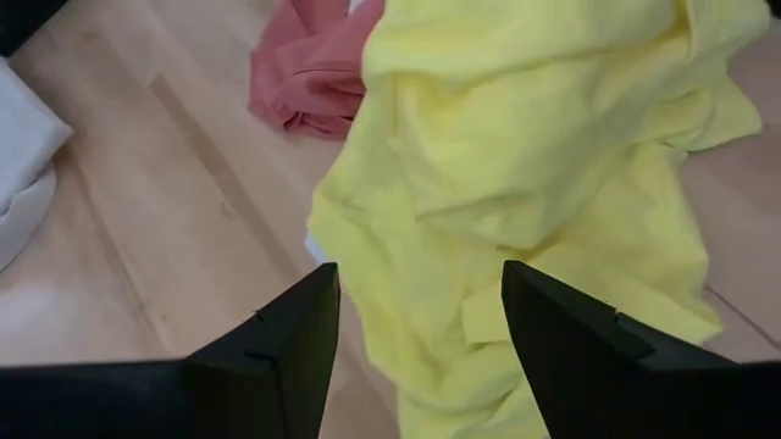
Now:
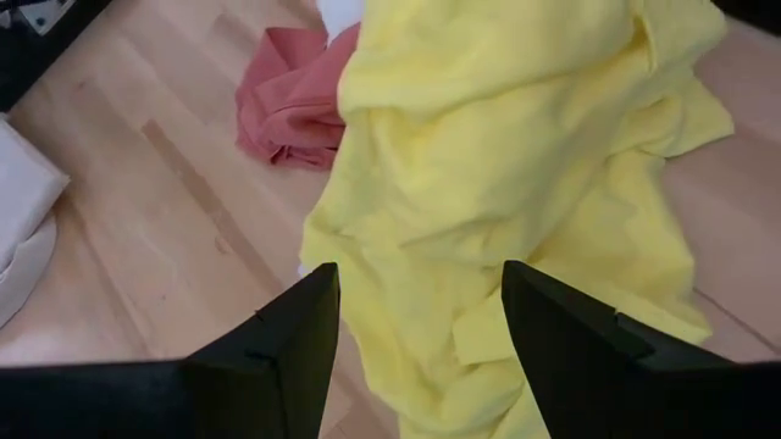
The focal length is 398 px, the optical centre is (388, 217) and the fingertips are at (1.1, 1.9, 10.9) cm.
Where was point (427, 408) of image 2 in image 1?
[428, 384]
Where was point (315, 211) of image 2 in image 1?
[326, 180]
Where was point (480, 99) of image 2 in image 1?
[513, 72]
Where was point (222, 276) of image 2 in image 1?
[225, 240]
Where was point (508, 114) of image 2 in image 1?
[540, 89]
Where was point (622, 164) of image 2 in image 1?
[645, 154]
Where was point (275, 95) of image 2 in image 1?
[293, 59]
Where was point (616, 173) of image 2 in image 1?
[638, 163]
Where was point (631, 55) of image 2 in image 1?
[671, 40]
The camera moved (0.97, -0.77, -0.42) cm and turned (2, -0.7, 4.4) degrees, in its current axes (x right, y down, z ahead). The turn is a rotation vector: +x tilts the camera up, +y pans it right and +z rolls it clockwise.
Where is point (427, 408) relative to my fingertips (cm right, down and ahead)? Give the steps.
In image 1: (428, 384)
Lens distortion: small
Corrected for the turn = (428, 384) rotated by (-2, 0.7, -4.4) degrees = (447, 397)
Parallax in x = 447 - 427 = 20 px
Pixels from centre = 447 - 388 = 59 px
Depth = (focal length * move right - pixels from centre * move ahead) / parallax = (398 * 0.97 - 59 * (-0.42)) / 20 = (386.06 - (-24.78)) / 20 = 410.84 / 20 = 20.5 cm
Right of the camera = (x - centre x) * depth / focal length = (427 - 388) * 20.5 / 398 = 2.0 cm
Down from the camera = (y - centre y) * depth / focal length = (408 - 217) * 20.5 / 398 = 9.8 cm
Offset = (right, down, depth) - fingertips = (2.0, 9.8, 20.5) - (1.1, 1.9, 10.9) = (0.9, 7.9, 9.6) cm
If I closed now, would that point be between the fingertips? no
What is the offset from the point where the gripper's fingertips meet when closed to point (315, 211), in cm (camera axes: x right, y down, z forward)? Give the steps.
In image 1: (326, 180)
Lens distortion: small
Corrected for the turn = (326, 180) rotated by (-2, 0.7, -4.4) degrees = (329, 199)
Parallax in x = 329 - 315 = 14 px
Pixels from centre = 329 - 388 = -59 px
Depth = (focal length * move right - pixels from centre * move ahead) / parallax = (398 * 0.97 - (-59) * (-0.42)) / 14 = (386.06 - 24.78) / 14 = 361.28 / 14 = 25.8 cm
Right of the camera = (x - centre x) * depth / focal length = (315 - 388) * 25.8 / 398 = -4.7 cm
Down from the camera = (y - centre y) * depth / focal length = (211 - 217) * 25.8 / 398 = -0.4 cm
Offset = (right, down, depth) - fingertips = (-4.7, -0.4, 25.8) - (1.1, 1.9, 10.9) = (-5.8, -2.3, 14.9) cm
If I closed now, would that point be between the fingertips? no
